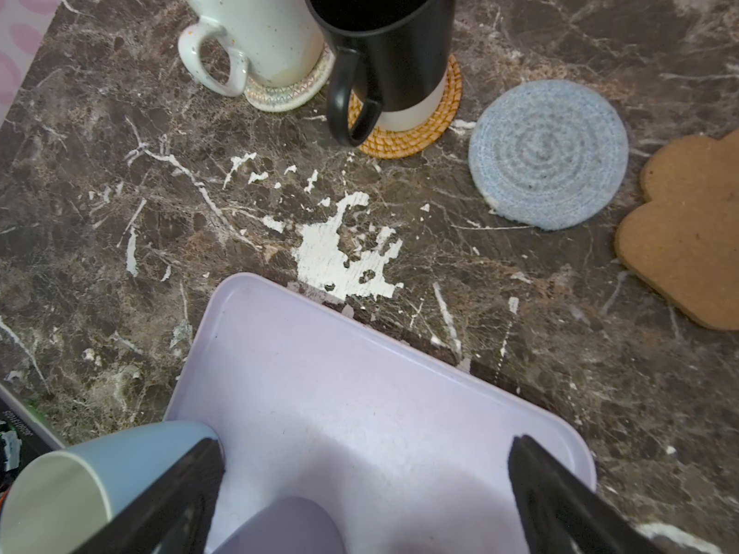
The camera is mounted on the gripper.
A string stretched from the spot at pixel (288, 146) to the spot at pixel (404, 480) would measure 27.9 centimeters.
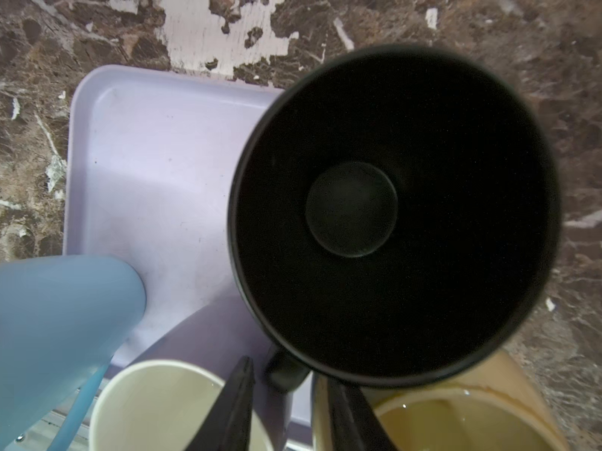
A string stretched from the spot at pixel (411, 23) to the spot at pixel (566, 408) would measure 25.2 centimeters.
